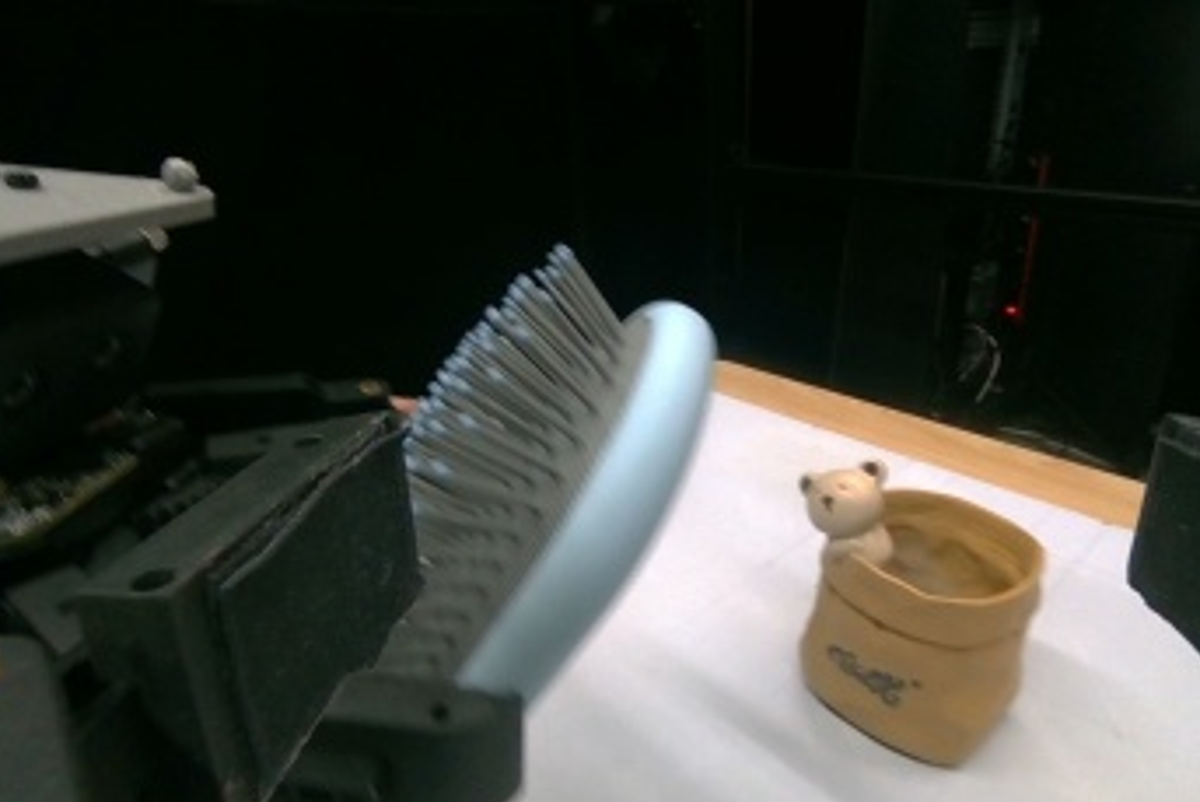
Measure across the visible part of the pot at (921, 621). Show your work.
True size ≈ 9.5 cm
Edge pixels: (851, 720), (947, 495)
Apparent size = √((947 - 851)² + (720 - 495)²) = 245 px
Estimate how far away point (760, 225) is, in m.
1.530
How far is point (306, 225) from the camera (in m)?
1.110
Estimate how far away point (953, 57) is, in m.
1.457
